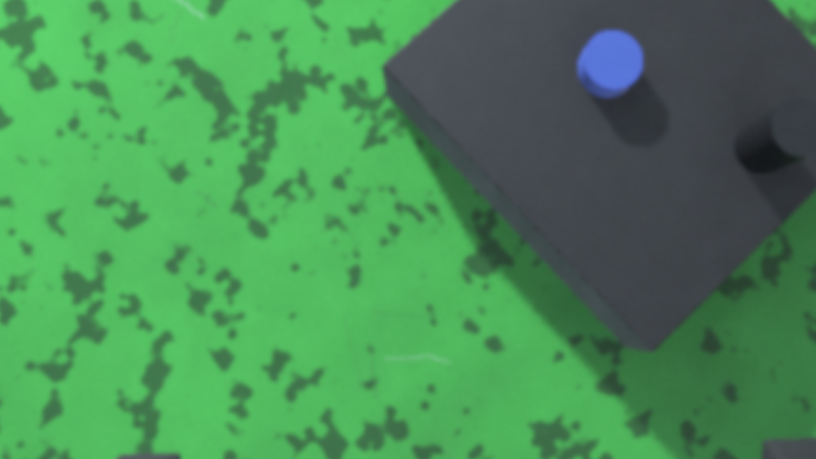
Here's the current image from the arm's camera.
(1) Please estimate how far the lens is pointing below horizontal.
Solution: 83 degrees.
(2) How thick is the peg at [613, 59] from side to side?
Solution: 16 mm.
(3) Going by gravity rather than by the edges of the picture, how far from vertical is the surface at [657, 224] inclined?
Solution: 90 degrees.
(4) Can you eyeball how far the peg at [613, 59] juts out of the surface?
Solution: 8 mm.
